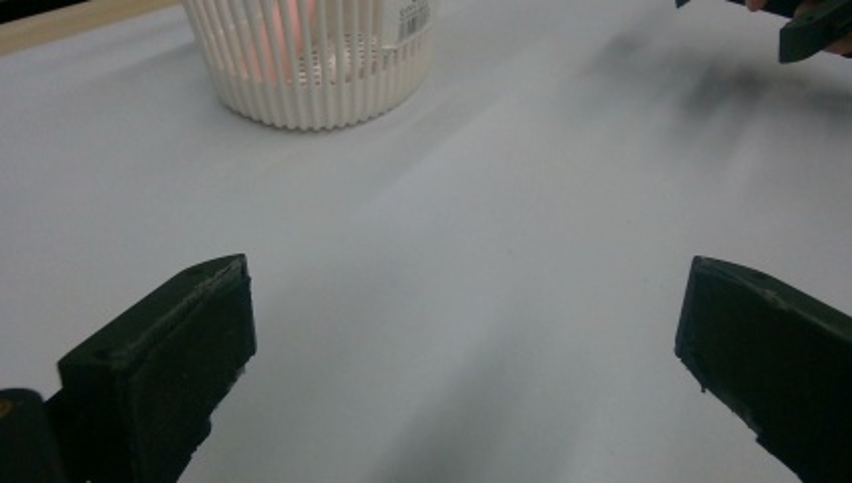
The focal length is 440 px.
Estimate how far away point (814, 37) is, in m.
0.229
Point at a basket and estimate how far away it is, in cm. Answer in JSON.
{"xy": [312, 85], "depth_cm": 22.9}
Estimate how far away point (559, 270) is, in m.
0.213
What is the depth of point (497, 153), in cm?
26.7
